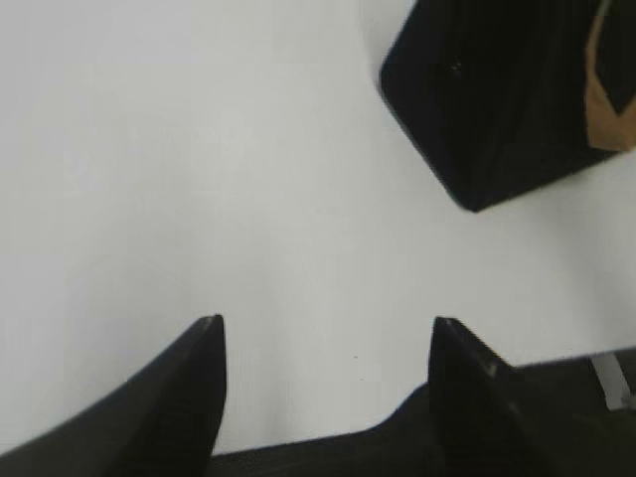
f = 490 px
- Estimate how far from the lens the bag at (497,110) is. Answer in mm. Leave out the unit.
= 316
- Point (273,19) is it farther from camera than point (260,397)?
= yes
- What depth would a depth sensor at the camera report for point (100,397) in mm? Leave out the unit.
= 275
